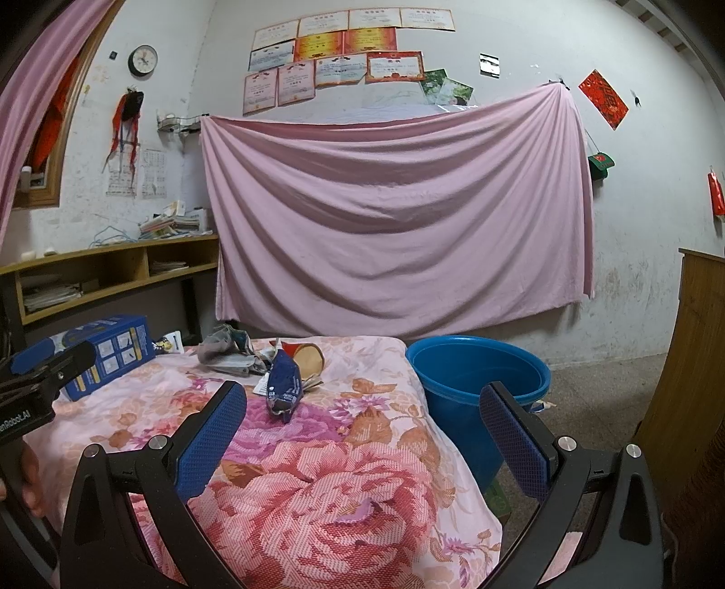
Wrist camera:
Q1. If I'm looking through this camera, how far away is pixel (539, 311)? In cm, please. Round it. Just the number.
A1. 107

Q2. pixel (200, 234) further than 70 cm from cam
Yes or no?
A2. yes

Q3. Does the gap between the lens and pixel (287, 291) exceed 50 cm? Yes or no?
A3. yes

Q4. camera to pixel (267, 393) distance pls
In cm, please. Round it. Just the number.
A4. 27

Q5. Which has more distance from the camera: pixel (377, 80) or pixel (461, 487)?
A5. pixel (377, 80)

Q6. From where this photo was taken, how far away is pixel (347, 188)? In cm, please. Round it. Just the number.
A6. 111

